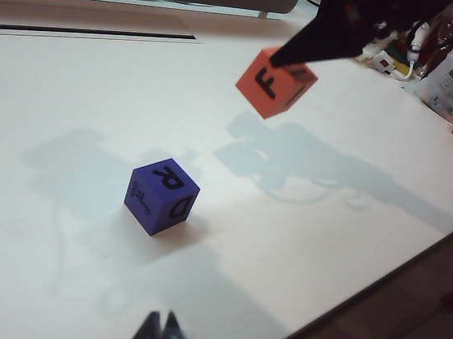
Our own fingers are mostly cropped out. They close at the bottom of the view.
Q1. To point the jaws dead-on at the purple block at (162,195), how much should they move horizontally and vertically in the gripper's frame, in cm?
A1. 2.8 cm left, 10.6 cm down

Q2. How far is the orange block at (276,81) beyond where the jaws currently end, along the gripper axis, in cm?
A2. 29.7 cm

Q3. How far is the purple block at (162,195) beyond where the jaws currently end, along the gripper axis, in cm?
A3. 23.7 cm

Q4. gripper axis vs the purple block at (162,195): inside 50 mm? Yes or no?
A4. No

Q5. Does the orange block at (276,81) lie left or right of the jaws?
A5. Right

